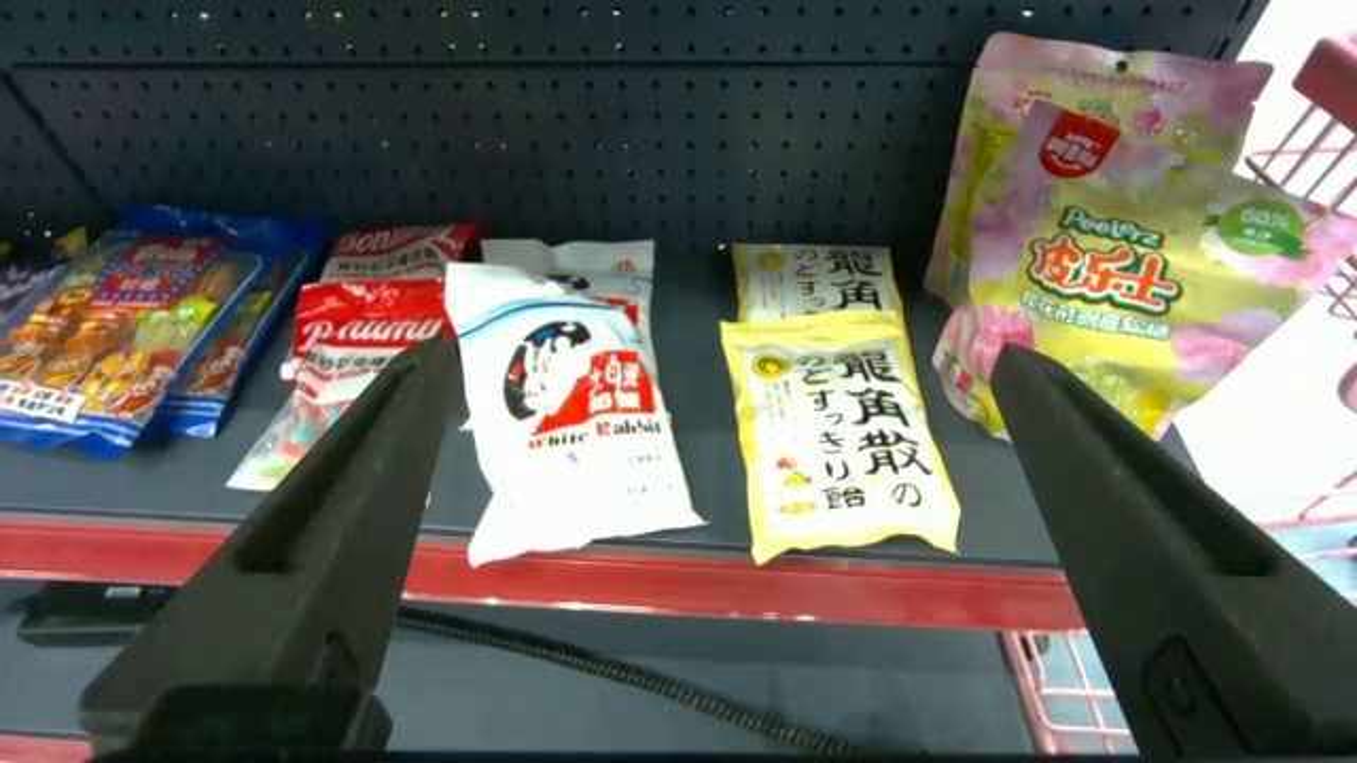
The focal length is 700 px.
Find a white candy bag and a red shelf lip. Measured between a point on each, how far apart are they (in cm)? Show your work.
White candy bag: pixel (577, 454), depth: about 34.8 cm
Red shelf lip: pixel (870, 592), depth: about 34.8 cm
Gap across the image: about 16.1 cm
Depth gap = 34.8 - 34.8 = 0.0 cm
Straight-line distance = sqrt(gap across the image^2 + depth gap^2) = sqrt(16.1^2 + 0.0^2) = 16.1 cm
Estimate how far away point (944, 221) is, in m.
0.436
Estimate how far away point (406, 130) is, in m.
0.449
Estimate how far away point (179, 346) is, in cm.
41.9
